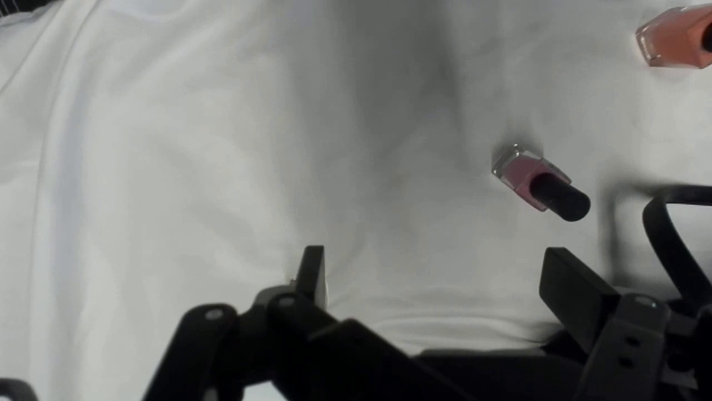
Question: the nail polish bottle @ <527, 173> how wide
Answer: 0.03 metres

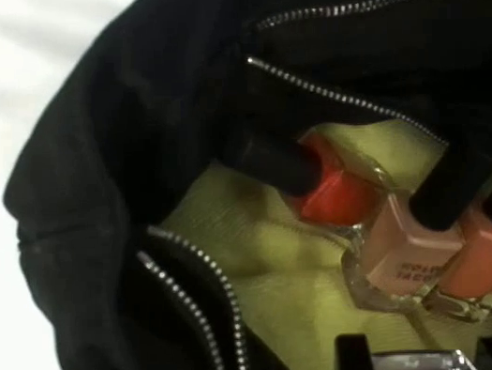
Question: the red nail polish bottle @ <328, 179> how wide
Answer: 0.03 metres

